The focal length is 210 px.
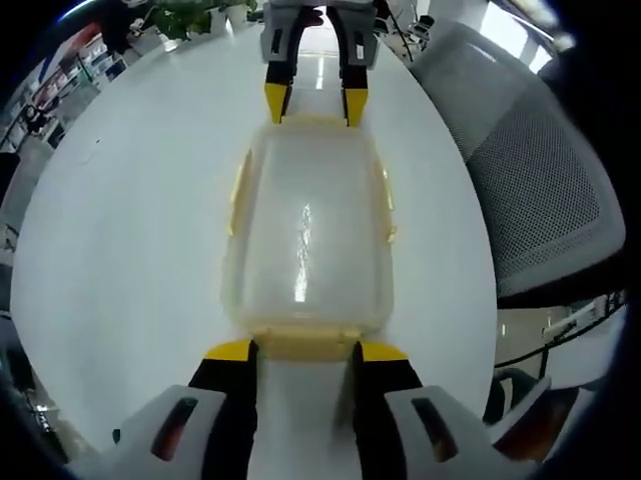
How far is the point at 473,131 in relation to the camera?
207 millimetres

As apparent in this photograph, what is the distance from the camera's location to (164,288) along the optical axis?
0.131 m

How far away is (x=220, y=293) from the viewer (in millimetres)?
133

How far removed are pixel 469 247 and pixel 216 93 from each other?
0.357 meters

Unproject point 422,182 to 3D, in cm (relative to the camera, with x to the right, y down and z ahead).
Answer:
(9.7, -5.4, 17.1)

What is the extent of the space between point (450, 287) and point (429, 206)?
0.231ft

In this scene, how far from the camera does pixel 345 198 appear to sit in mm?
159

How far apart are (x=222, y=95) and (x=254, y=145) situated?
0.138m

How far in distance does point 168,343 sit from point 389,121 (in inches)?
11.71

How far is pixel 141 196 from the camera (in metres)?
0.161

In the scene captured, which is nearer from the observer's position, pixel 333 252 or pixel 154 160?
pixel 333 252

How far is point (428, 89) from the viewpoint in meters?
0.272

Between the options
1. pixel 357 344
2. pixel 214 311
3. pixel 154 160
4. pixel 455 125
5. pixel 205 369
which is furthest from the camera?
pixel 455 125

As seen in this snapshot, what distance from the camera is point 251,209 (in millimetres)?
154

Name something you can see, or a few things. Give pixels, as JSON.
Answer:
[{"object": "white round table", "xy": [131, 231]}, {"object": "clear plastic container", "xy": [305, 231]}, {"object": "grey mesh chair", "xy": [541, 180]}]

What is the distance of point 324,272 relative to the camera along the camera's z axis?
131 mm

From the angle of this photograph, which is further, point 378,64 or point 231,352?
point 378,64

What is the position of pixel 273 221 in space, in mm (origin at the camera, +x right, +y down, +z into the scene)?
(-29, -15, 150)
